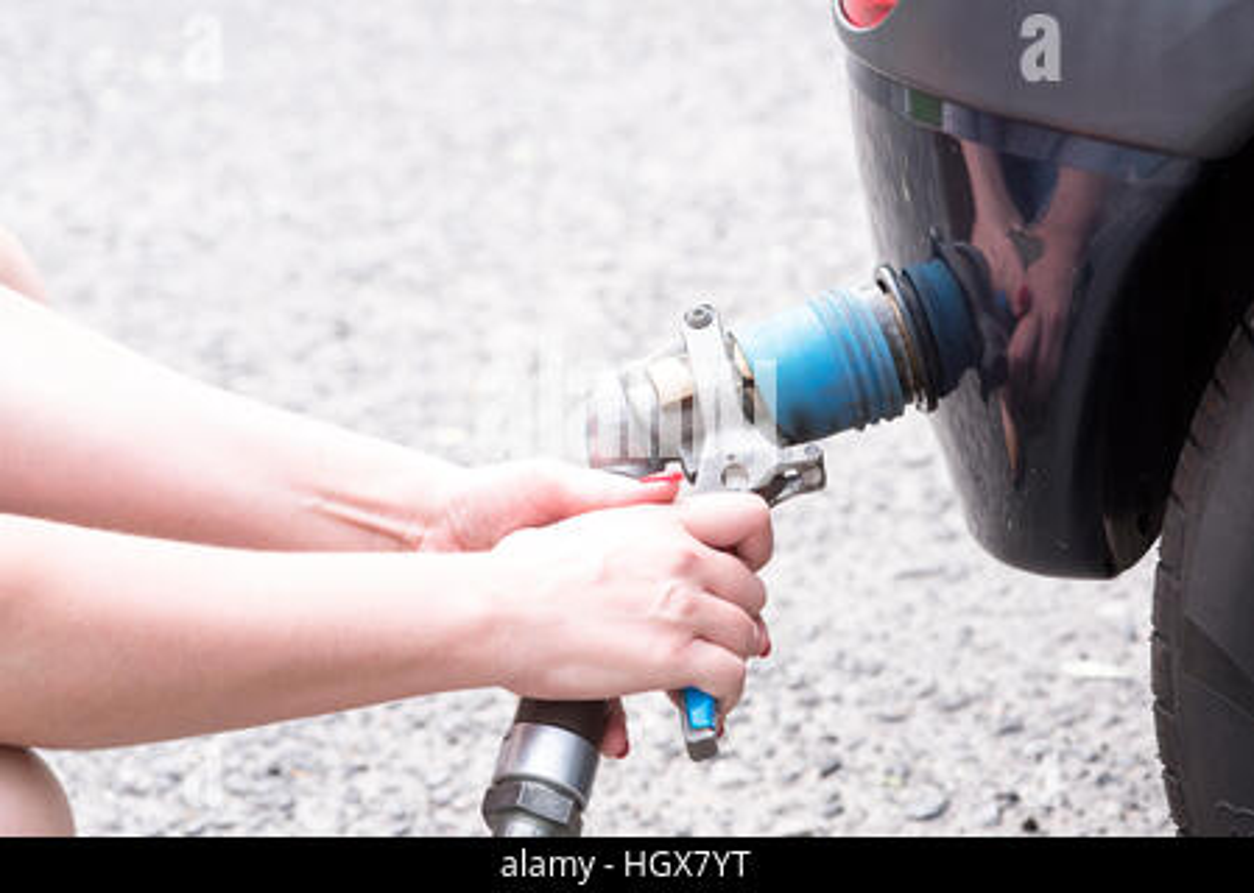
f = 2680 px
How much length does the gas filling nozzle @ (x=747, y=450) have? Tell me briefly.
It measures roughly 0.32 m.
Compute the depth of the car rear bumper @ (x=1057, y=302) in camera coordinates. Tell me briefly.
Approximately 1.15 m.
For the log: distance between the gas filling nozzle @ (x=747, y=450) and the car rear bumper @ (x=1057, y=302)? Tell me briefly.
Somewhere around 0.15 m.
